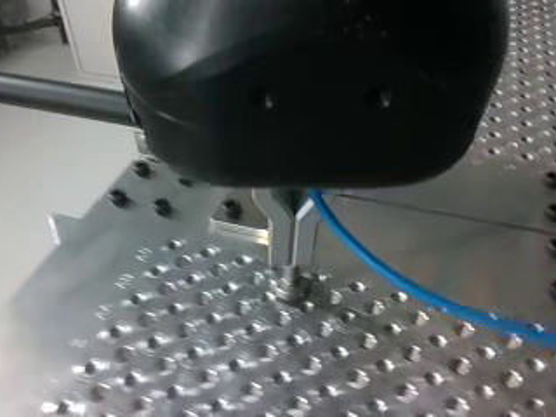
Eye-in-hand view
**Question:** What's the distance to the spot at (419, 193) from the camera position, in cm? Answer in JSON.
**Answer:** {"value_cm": 31.6}

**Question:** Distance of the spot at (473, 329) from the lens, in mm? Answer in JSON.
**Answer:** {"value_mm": 242}

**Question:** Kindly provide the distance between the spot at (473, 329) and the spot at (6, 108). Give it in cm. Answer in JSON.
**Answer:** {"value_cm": 183.9}

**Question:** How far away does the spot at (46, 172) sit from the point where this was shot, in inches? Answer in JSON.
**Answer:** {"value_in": 58.4}

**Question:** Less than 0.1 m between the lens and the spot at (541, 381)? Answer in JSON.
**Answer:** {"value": false}

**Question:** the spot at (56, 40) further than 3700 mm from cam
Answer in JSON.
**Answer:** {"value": false}

